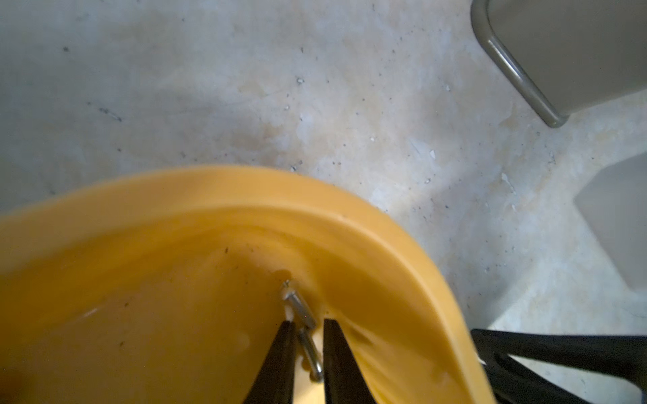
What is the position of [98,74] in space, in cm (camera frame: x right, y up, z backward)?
(-7.9, 4.3, -8.2)

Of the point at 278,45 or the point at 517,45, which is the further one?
the point at 517,45

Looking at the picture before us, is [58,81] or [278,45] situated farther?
[278,45]

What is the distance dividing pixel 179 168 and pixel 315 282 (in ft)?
0.232

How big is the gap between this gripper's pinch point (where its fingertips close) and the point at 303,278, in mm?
20

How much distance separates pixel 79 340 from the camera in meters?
0.075

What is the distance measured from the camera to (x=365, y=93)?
12.1 cm

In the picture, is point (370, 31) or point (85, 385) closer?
point (85, 385)

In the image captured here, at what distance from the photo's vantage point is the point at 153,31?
8.9 centimetres

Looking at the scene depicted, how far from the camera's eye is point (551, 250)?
0.172m

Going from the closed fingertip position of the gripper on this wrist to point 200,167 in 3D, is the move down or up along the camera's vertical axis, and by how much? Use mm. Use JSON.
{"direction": "up", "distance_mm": 63}

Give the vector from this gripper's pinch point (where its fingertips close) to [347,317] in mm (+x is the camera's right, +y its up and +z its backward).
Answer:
(13, 3, -3)

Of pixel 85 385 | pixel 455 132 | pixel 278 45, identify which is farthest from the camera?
pixel 455 132

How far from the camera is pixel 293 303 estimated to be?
0.097m

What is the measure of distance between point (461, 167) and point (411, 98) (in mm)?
53

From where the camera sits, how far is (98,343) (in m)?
0.076

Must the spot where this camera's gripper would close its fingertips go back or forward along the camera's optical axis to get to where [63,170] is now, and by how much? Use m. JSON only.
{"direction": "back", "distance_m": 0.018}

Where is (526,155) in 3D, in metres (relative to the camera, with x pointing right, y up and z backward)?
(0.155, 0.032, -0.168)

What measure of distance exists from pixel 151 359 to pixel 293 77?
0.121m

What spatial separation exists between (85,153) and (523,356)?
0.641 feet

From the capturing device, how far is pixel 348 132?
11.7cm

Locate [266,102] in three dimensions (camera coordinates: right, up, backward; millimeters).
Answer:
(-23, 42, -103)

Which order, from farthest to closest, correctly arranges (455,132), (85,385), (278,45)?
(455,132), (278,45), (85,385)

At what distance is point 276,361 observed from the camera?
70mm

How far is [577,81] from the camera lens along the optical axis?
0.152 m

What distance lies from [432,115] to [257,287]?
13.3cm

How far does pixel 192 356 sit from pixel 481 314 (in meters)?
0.161
